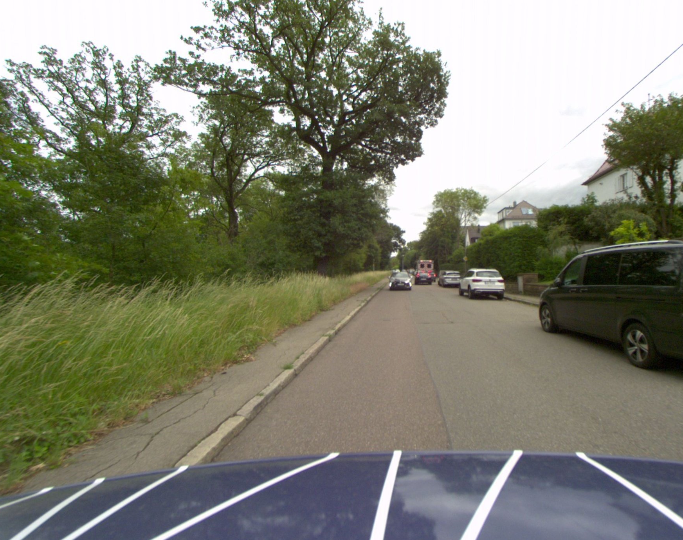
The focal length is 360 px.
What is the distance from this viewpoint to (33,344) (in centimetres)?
397

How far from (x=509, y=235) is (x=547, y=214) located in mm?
2581

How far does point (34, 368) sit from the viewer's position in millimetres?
4114

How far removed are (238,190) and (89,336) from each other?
1370 inches

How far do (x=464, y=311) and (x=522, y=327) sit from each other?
3.84 m

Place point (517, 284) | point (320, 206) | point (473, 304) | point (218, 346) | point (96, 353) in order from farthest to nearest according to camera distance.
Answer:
point (320, 206) > point (517, 284) > point (473, 304) > point (218, 346) > point (96, 353)

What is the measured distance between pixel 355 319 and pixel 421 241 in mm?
57215

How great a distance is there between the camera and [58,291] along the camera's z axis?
24.1 ft

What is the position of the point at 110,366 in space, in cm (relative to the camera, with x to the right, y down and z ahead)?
(-268, 115, 478)

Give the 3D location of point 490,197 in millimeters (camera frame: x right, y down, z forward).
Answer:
(23754, -11378, 52981)

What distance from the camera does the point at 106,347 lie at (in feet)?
15.1

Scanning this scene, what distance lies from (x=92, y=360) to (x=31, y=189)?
699 cm

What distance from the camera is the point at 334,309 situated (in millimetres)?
14761

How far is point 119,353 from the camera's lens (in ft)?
15.4

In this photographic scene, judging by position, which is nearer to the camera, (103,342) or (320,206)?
(103,342)

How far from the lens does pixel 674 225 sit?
18.9 meters

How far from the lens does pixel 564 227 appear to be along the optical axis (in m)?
16.6

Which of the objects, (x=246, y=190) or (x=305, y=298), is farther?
(x=246, y=190)

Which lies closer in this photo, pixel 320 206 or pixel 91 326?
pixel 91 326

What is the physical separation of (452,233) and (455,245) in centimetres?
399

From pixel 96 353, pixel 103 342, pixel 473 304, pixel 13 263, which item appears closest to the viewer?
pixel 96 353

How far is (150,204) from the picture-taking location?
12.5 metres

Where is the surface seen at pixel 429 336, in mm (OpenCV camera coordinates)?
(2235, 1641, 8476)
